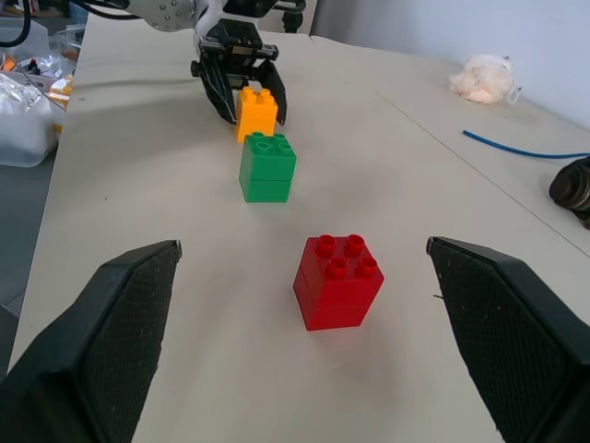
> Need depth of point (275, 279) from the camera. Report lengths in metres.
About 0.209m
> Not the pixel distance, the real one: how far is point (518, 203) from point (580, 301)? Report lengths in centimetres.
About 13.0cm
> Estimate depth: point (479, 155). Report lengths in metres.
About 0.431m
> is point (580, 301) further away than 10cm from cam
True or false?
True
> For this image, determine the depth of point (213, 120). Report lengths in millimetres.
About 347mm
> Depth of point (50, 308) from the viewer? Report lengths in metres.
About 0.167m
